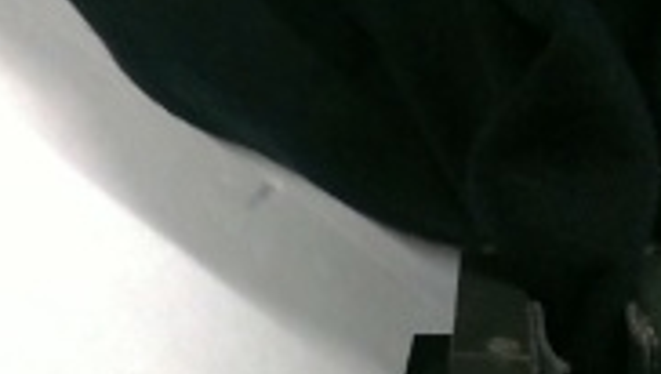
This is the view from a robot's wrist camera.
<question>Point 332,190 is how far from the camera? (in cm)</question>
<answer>13.3 centimetres</answer>
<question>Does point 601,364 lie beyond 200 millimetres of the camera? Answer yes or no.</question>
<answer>no</answer>
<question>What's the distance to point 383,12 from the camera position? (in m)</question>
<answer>0.103 metres</answer>
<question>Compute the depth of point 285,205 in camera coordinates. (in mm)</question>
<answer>156 millimetres</answer>
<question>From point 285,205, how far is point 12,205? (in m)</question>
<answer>0.048 metres</answer>
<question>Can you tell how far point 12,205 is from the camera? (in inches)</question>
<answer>6.1 inches</answer>
